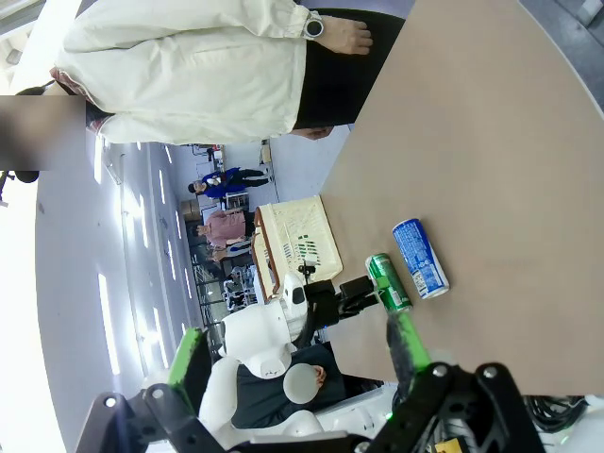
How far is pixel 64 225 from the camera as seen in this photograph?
8.516 feet

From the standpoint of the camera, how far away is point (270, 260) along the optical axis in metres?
0.965

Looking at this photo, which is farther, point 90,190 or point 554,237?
point 90,190

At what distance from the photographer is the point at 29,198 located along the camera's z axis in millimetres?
2049

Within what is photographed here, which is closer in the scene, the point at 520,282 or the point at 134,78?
the point at 520,282

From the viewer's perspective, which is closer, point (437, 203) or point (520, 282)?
point (520, 282)

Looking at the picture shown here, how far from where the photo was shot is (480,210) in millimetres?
429

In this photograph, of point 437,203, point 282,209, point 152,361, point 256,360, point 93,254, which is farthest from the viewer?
point 152,361

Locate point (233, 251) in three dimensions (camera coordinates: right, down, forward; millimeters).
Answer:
(-1037, 240, 5065)

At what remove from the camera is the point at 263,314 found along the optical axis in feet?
2.081

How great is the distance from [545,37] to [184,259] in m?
5.149

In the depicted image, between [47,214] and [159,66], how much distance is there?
2551 mm

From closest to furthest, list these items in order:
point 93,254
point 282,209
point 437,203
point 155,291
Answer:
point 437,203, point 282,209, point 93,254, point 155,291

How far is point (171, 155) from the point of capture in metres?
5.059

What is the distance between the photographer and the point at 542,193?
0.321 meters

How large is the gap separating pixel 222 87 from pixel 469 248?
1.858 ft

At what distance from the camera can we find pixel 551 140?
290 millimetres

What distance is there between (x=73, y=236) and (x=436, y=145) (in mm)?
3289

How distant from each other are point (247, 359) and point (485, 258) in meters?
0.459

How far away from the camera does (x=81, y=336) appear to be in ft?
7.862

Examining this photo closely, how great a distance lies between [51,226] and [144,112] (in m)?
2.483

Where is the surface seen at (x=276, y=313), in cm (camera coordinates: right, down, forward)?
(-4.9, 14.9, 63.3)

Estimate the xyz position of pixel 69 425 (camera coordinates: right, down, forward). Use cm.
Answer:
(-162.3, 132.2, 169.6)
